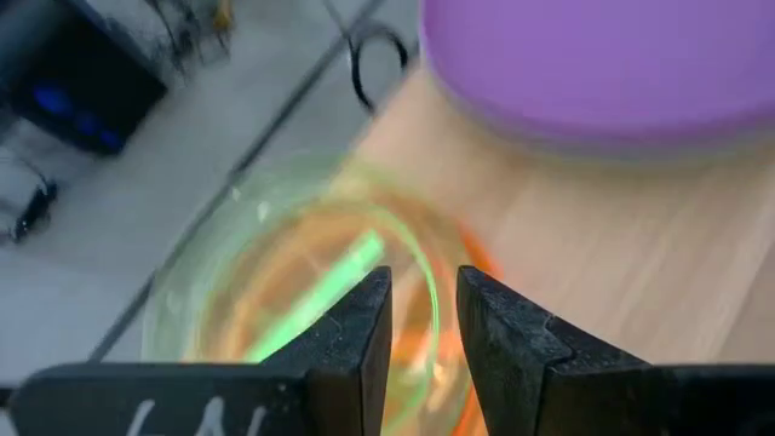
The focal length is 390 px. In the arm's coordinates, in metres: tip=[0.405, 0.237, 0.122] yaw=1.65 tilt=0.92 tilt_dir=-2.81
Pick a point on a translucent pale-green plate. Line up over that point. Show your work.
Translucent pale-green plate: pixel (273, 285)
Where the gripper would land: (462, 340)
Error right in the picture ≈ -0.091 m
Error up in the picture ≈ 0.033 m
Picture right, in the arm's axes = (cos(yaw), sin(yaw)) = (cos(1.65), sin(1.65)) = (-0.079, 0.997)
Picture up, in the arm's axes = (-sin(yaw), cos(yaw)) = (-0.997, -0.079)
Move = error right × picture right + error up × picture up = -0.091 × (-0.079, 0.997) + 0.033 × (-0.997, -0.079) = (-0.026, -0.093) m
New position = tip + move = (0.405, 0.237) + (-0.026, -0.093) = (0.379, 0.144) m
Distance to move = √((-0.026)² + (-0.093)²) = 0.097 m
Already lined up (within 0.02 m)? 0.097 ≥ 0.02, so no
